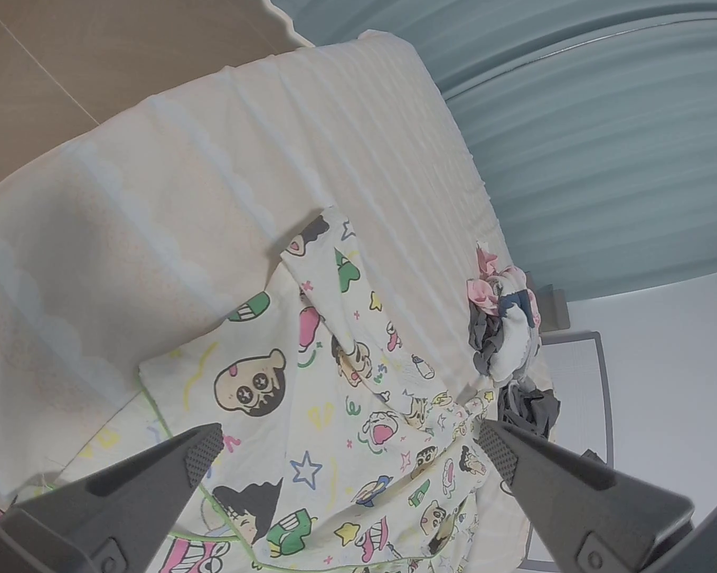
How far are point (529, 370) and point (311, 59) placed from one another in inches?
54.25

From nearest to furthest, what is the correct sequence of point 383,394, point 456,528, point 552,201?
1. point 383,394
2. point 456,528
3. point 552,201

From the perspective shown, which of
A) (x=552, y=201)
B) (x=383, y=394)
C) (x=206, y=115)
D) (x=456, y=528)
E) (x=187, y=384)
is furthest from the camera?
(x=552, y=201)

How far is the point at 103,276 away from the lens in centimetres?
11.1

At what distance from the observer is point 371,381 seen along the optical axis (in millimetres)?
242

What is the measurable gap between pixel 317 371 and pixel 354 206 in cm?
18.7

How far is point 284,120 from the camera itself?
24.5cm

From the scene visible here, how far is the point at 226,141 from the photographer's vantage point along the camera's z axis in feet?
0.622

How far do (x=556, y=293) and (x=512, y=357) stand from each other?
67.67 inches

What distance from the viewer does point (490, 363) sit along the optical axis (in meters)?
0.569

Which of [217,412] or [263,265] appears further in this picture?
[263,265]

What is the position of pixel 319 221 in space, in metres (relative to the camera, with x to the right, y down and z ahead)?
(-0.032, -0.052, 0.216)

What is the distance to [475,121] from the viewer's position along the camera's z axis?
111.8cm

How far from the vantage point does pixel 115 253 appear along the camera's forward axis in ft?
0.388

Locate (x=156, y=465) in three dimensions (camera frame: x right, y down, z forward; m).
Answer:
(-0.052, 0.046, 0.052)

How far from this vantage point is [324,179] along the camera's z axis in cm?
27.3

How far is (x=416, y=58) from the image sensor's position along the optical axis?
0.778 metres

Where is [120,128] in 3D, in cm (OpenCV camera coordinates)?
(-15.8, -10.7, 12.9)

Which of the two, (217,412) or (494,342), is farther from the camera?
(494,342)

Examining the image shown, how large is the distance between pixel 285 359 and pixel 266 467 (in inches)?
2.92

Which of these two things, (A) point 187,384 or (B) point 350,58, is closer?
(A) point 187,384

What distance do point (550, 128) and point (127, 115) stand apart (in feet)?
4.931

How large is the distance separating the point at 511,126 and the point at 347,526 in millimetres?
1494
